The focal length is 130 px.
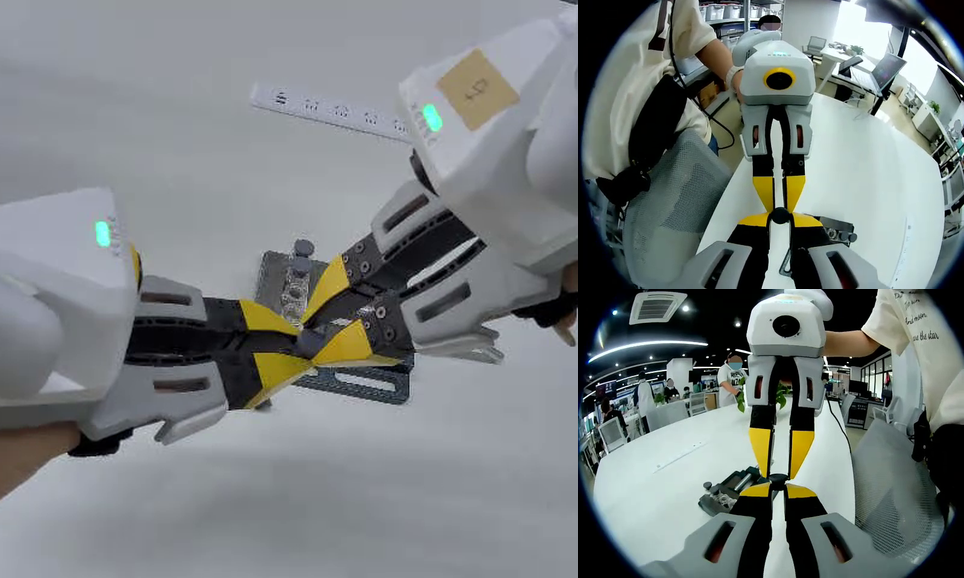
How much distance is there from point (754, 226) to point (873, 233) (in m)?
0.343

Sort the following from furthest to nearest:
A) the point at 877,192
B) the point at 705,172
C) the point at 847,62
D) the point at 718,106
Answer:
the point at 718,106 > the point at 847,62 > the point at 877,192 > the point at 705,172

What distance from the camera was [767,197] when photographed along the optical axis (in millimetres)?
126

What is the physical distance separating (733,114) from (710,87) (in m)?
0.470

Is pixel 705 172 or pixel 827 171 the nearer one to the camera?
pixel 705 172

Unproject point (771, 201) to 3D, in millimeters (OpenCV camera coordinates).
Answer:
(-5, 49, 125)

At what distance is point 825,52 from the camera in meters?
1.375

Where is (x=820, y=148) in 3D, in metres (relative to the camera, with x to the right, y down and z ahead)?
(0.125, -0.014, 0.356)

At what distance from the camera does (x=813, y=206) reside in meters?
0.266

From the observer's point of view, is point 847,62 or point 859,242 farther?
point 847,62

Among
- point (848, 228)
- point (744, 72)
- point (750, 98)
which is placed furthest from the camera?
point (848, 228)

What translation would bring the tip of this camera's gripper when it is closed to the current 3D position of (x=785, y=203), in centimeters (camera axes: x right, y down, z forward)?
(0.5, -0.8, 0.4)

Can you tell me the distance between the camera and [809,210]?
10.27 inches

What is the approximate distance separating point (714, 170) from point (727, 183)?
0.188 ft

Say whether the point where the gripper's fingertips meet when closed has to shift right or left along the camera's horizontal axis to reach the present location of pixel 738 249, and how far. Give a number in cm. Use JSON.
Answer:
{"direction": "left", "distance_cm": 2.4}

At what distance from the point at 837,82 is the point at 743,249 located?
3115mm

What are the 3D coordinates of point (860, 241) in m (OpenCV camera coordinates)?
(0.207, 0.218, 0.210)

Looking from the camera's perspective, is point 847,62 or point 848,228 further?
point 847,62

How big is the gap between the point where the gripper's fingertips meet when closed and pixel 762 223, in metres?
0.045

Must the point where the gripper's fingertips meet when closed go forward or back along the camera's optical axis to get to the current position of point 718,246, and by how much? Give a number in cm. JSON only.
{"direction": "back", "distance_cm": 7.4}

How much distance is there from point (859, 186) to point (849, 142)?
15.5cm

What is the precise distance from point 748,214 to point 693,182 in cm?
14.1

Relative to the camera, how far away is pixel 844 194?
0.919 ft

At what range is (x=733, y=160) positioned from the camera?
46.65 inches

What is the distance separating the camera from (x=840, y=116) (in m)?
0.448

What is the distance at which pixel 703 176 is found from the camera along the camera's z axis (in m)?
0.251

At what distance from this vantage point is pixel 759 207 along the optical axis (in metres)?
0.262
